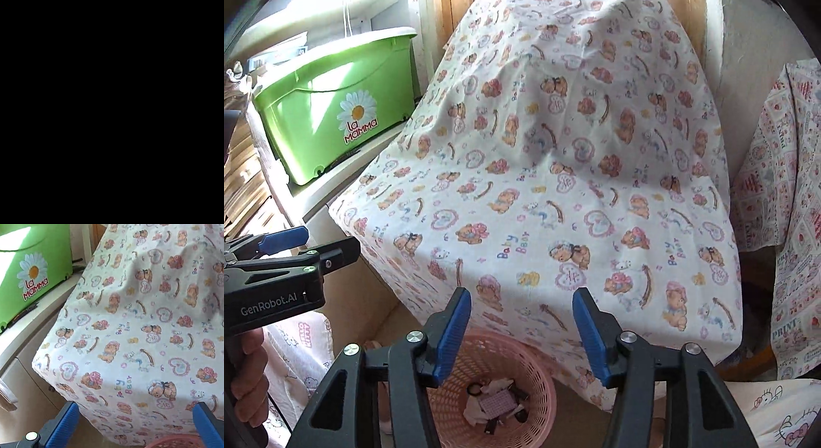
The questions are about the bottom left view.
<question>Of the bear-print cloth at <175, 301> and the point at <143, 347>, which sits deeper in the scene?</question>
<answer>The bear-print cloth at <175, 301>.</answer>
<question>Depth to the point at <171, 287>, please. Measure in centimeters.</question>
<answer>~31.4 centimeters.</answer>
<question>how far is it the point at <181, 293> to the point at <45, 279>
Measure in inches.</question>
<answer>~14.5 inches.</answer>
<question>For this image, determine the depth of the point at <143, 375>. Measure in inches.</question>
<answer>~8.5 inches.</answer>
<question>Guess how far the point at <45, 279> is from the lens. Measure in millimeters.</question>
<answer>~427 millimeters.</answer>
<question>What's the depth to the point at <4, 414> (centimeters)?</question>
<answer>~27.0 centimeters.</answer>
